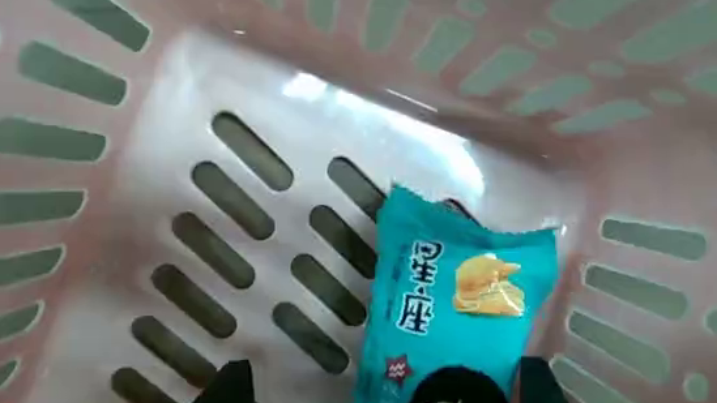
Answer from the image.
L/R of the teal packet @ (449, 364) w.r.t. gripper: Right.
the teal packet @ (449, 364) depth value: 15.6 centimetres.
